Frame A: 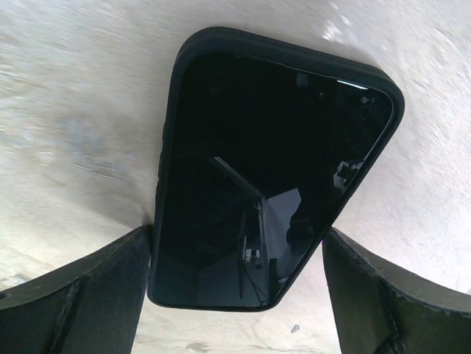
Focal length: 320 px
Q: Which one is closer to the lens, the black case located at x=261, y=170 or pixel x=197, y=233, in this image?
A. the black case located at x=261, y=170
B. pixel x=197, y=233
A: A. the black case located at x=261, y=170
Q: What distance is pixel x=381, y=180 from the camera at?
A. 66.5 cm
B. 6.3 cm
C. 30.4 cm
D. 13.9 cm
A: D. 13.9 cm
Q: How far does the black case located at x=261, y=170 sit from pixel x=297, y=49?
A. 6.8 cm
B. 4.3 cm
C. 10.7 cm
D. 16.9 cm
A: B. 4.3 cm
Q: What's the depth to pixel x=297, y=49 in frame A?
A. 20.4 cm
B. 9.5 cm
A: B. 9.5 cm
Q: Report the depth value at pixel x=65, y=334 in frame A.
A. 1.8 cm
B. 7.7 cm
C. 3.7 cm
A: B. 7.7 cm
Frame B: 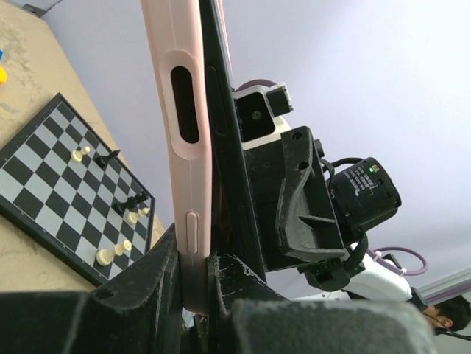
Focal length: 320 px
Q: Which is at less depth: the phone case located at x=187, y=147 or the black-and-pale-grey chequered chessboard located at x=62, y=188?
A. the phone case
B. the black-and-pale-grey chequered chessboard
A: A. the phone case
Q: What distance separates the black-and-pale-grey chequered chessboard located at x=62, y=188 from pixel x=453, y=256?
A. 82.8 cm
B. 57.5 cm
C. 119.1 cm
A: A. 82.8 cm
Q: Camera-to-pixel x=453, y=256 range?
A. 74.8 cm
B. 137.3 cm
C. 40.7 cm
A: A. 74.8 cm
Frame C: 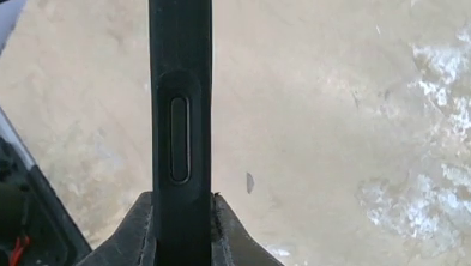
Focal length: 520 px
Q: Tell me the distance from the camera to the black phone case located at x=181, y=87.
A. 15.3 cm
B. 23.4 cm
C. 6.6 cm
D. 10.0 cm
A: D. 10.0 cm
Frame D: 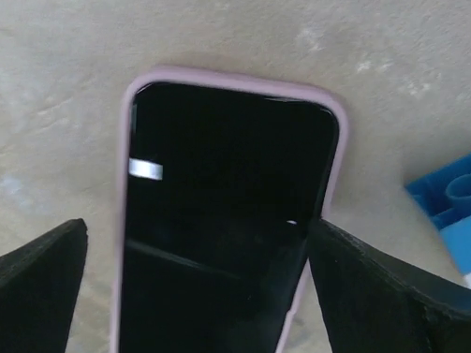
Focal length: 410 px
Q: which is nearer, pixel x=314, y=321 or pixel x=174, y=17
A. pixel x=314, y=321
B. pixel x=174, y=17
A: B. pixel x=174, y=17
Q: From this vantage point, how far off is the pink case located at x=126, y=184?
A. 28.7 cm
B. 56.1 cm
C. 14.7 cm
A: C. 14.7 cm
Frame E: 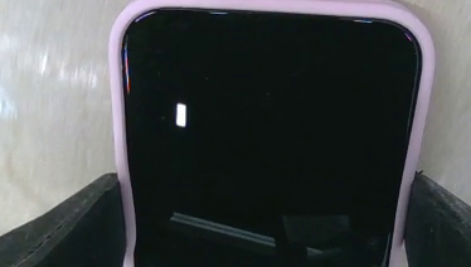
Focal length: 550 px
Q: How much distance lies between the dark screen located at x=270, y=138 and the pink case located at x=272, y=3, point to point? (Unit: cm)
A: 3.3 cm.
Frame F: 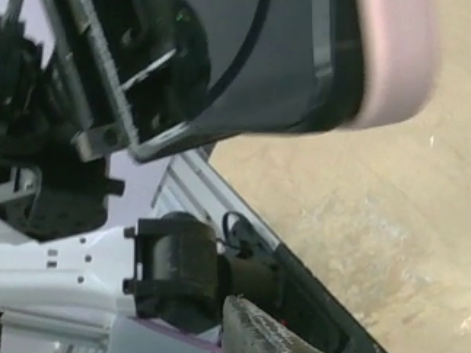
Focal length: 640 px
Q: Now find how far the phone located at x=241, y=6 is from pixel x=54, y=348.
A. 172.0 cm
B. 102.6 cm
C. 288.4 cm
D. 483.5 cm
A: B. 102.6 cm
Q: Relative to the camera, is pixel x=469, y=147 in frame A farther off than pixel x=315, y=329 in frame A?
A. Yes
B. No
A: B. No
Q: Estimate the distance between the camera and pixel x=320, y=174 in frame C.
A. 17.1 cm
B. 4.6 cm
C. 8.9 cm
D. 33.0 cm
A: D. 33.0 cm
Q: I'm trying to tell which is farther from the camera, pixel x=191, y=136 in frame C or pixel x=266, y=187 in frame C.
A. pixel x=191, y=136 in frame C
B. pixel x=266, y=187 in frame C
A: B. pixel x=266, y=187 in frame C
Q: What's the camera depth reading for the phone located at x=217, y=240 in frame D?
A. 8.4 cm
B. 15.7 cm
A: B. 15.7 cm
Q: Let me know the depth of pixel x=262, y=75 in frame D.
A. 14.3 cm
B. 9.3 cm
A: A. 14.3 cm
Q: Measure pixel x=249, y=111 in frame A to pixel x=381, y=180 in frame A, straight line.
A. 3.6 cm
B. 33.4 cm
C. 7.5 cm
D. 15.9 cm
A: C. 7.5 cm
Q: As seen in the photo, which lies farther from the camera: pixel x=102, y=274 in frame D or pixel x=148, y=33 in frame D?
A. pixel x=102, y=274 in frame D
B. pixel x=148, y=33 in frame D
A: A. pixel x=102, y=274 in frame D
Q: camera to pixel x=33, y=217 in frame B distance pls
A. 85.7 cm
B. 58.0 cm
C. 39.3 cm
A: C. 39.3 cm
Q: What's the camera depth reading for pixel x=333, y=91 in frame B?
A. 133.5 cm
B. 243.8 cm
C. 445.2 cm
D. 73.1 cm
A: D. 73.1 cm
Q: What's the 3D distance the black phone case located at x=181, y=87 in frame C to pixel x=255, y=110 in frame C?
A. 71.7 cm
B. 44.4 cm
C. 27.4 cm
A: C. 27.4 cm
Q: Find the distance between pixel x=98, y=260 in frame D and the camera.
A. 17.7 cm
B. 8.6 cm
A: A. 17.7 cm
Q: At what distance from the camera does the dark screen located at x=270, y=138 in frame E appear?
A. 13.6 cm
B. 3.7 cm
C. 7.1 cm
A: A. 13.6 cm
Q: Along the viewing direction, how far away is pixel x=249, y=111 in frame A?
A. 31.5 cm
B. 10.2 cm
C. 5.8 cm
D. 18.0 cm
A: B. 10.2 cm
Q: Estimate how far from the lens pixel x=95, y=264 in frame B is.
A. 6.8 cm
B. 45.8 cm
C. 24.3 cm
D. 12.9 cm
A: B. 45.8 cm
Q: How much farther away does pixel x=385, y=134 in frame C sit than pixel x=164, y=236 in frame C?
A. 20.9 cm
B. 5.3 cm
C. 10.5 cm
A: A. 20.9 cm
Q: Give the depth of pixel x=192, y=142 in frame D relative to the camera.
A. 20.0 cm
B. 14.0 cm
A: B. 14.0 cm
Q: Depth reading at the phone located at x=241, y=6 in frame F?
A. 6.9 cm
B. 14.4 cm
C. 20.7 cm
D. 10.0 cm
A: B. 14.4 cm
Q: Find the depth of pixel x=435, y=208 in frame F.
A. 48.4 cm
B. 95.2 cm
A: A. 48.4 cm
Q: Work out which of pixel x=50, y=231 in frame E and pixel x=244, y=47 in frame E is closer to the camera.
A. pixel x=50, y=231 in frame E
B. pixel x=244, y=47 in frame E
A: A. pixel x=50, y=231 in frame E
